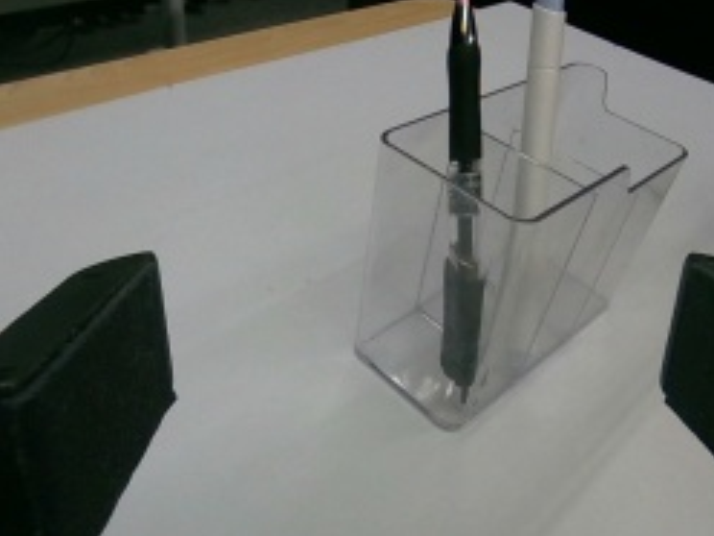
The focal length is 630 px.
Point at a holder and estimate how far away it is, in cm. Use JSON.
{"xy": [559, 240], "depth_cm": 20.2}
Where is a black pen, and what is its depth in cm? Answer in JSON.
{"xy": [462, 278], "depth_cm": 20.4}
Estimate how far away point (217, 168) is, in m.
0.367
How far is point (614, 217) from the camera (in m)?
0.228
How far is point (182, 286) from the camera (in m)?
0.292
